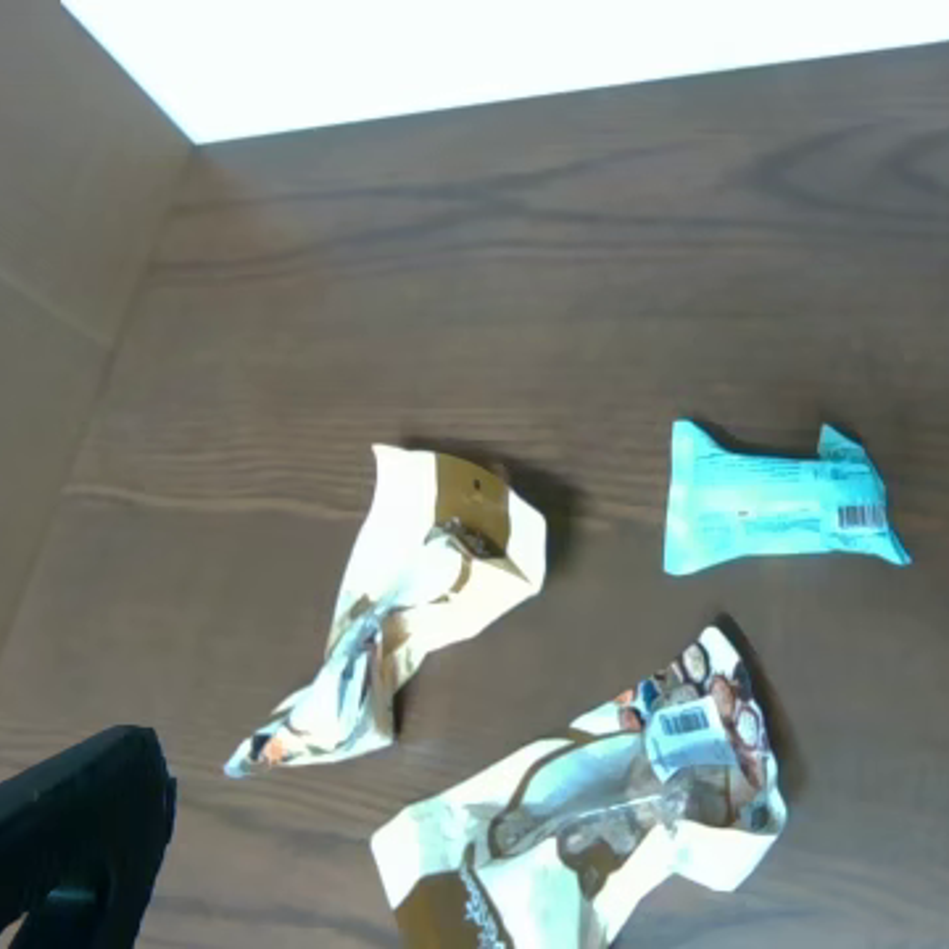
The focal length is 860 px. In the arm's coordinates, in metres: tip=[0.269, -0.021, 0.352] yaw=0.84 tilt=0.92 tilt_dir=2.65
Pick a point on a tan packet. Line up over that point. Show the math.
Tan packet: at (446, 554)
Going straight down, the gripper lands at: (788, 842)
Gap right in the picture ≈ -0.170 m
Gap up in the picture ≈ 0.146 m
Picture right, in the arm's axes = (cos(yaw), sin(yaw)) = (cos(0.84), sin(0.84)) = (0.667, 0.745)
Picture up, in the arm's axes = (-sin(yaw), cos(yaw)) = (-0.745, 0.667)
Move = gap right × picture right + gap up × picture up = -0.170 × (0.667, 0.745) + 0.146 × (-0.745, 0.667) = (-0.222, -0.029) m
Target = tip + move = (0.269, -0.021) + (-0.222, -0.029) = (0.047, -0.050) m
Length of the move = √((-0.222)² + (-0.029)²) = 0.224 m
Already lined up (within 0.02 m)? 0.224 ≥ 0.02, so no
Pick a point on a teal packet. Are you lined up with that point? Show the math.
Teal packet: at (757, 504)
Going straight down, the gripper lands at: (788, 842)
Gap right in the picture ≈ 0.001 m
Gap up in the picture ≈ 0.161 m
Picture right, in the arm's axes = (cos(yaw), sin(yaw)) = (cos(0.84), sin(0.84)) = (0.667, 0.745)
Picture up, in the arm's axes = (-sin(yaw), cos(yaw)) = (-0.745, 0.667)
Move = gap right × picture right + gap up × picture up = 0.001 × (0.667, 0.745) + 0.161 × (-0.745, 0.667) = (-0.119, 0.108) m
Target = tip + move = (0.269, -0.021) + (-0.119, 0.108) = (0.150, 0.087) m
Length of the move = √((-0.119)² + 0.108²) = 0.161 m
Lined up (within 0.02 m)? 0.161 ≥ 0.02, so no
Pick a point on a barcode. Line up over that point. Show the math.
Barcode: at (863, 515)
Going straight down, the gripper lands at: (788, 842)
Gap right in the picture ≈ 0.052 m
Gap up in the picture ≈ 0.150 m
Picture right, in the arm's axes = (cos(yaw), sin(yaw)) = (cos(0.84), sin(0.84)) = (0.667, 0.745)
Picture up, in the arm's axes = (-sin(yaw), cos(yaw)) = (-0.745, 0.667)
Move = gap right × picture right + gap up × picture up = 0.052 × (0.667, 0.745) + 0.150 × (-0.745, 0.667) = (-0.077, 0.139) m
Target = tip + move = (0.269, -0.021) + (-0.077, 0.139) = (0.192, 0.118) m
Length of the move = √((-0.077)² + 0.139²) = 0.159 m
Already lined up (within 0.02 m)? 0.159 ≥ 0.02, so no
